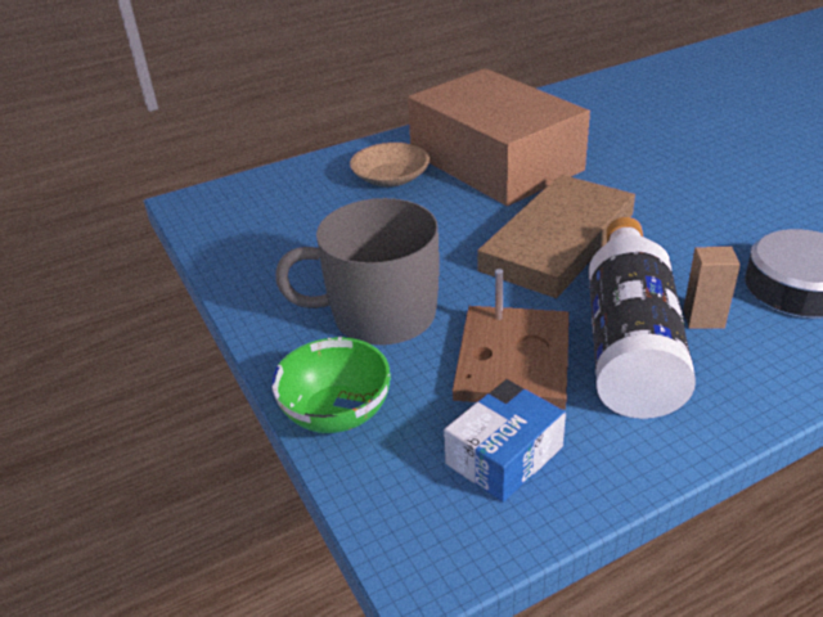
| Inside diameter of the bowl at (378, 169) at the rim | 0.077 m |
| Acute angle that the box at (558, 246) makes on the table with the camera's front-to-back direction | 38 deg |
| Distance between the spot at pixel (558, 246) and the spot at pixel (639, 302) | 0.146 m |
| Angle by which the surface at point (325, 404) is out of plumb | 90 deg |
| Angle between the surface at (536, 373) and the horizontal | 0 deg |
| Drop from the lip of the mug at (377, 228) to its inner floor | 0.077 m |
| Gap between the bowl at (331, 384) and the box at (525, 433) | 0.055 m |
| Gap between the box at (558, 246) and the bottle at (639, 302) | 0.011 m |
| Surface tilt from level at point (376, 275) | 90 deg |
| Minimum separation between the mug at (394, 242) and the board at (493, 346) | 0.026 m |
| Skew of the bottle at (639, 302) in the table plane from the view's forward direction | 10 deg |
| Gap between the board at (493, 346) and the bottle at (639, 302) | 0.020 m |
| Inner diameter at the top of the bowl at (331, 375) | 0.078 m |
